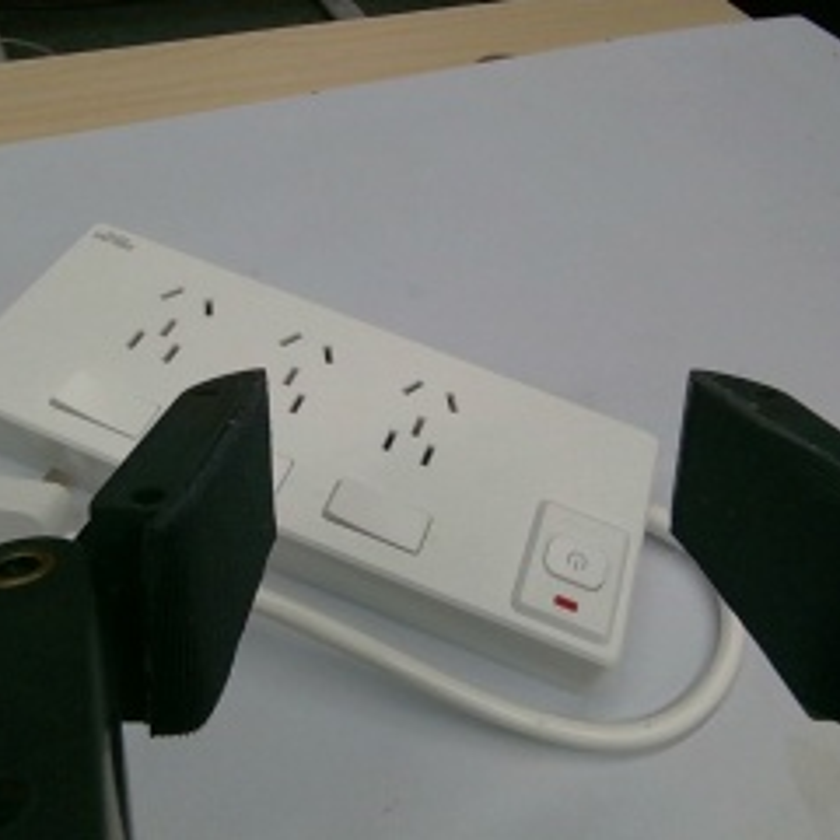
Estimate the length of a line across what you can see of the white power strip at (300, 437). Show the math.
True size ≈ 21.0 cm
Endpoints: (2, 318), (636, 572)
Size in the image = √((636 − 2)² + (572 − 318)²) = 683 px
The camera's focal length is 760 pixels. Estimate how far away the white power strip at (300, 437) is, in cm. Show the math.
Depth = focal length × true size ÷ size in the image = 760 × 21.0 ÷ 683 = 23.4 cm
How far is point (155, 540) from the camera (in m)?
0.073
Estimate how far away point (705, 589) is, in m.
0.252
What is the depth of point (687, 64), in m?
0.472
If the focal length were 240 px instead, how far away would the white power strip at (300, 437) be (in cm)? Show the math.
Depth = focal length × true size ÷ size in the image = 240 × 21.0 ÷ 683 = 7.4 cm
